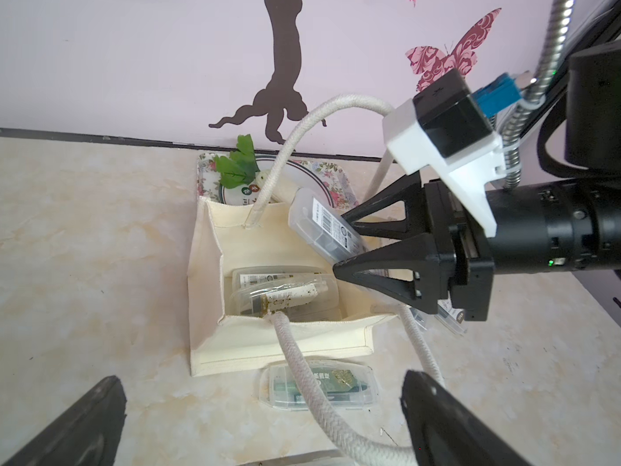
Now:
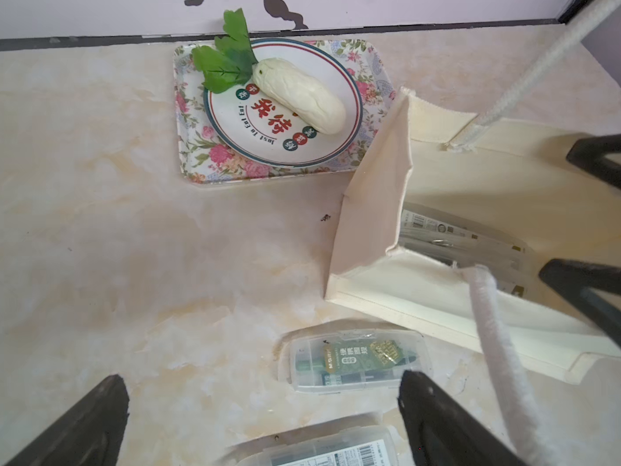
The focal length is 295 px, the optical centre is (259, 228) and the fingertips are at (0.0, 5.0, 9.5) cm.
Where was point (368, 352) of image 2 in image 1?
[330, 378]
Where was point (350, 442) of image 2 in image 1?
out of view
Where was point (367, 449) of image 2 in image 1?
out of view
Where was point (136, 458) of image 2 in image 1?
out of view
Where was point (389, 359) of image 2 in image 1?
[346, 384]
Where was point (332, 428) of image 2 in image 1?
[307, 458]
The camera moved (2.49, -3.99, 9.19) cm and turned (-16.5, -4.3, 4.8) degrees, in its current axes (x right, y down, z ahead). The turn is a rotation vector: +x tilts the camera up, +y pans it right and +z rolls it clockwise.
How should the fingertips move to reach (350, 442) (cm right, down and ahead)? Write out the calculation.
In image 1: out of view, so can't triangulate
Estimated depth: about 23.8 cm
Right of the camera: about 7.3 cm
Down from the camera: about 16.2 cm
Offset = (right, down, depth) - fingertips = (7.3, 16.2, 23.8) - (0.0, 5.0, 9.5) = (7.3, 11.2, 14.3) cm
Between the fingers? no
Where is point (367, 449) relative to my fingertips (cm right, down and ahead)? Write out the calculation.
In image 1: out of view, so can't triangulate
Estimated depth: about 23.6 cm
Right of the camera: about 8.6 cm
Down from the camera: about 16.6 cm
Offset = (right, down, depth) - fingertips = (8.6, 16.6, 23.6) - (0.0, 5.0, 9.5) = (8.6, 11.6, 14.1) cm
Between the fingers? no
